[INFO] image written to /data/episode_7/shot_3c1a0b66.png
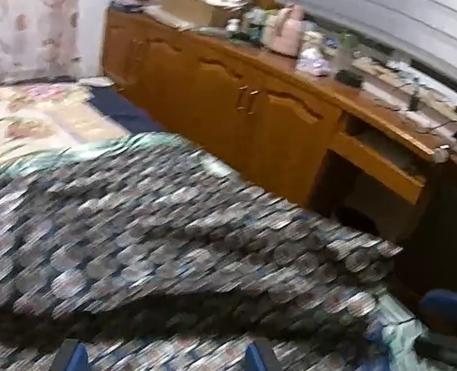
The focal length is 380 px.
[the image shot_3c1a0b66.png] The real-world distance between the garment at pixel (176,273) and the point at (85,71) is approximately 2058 millimetres.
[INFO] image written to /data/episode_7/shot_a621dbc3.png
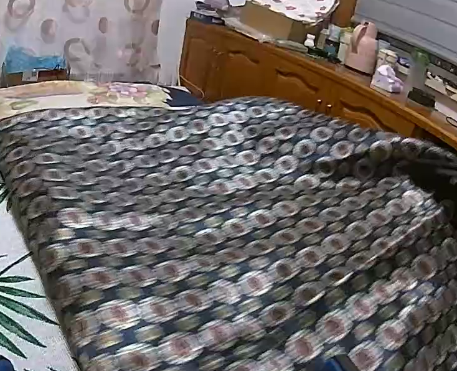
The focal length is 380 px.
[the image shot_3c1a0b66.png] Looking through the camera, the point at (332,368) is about 239 millimetres away.
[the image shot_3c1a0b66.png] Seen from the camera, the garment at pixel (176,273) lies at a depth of 251 millimetres.
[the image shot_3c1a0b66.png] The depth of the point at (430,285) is 818 millimetres.
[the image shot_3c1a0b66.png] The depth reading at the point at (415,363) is 275 millimetres.
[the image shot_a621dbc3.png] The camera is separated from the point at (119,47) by 1915 millimetres.
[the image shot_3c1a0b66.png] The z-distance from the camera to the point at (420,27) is 1354 millimetres.
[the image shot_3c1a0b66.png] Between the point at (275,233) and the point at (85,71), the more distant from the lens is the point at (85,71).
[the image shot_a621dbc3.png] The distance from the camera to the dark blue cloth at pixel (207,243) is 228 millimetres.
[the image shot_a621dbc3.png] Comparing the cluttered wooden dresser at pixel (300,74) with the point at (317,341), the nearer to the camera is the point at (317,341).
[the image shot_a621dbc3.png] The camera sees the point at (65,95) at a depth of 1177 millimetres.
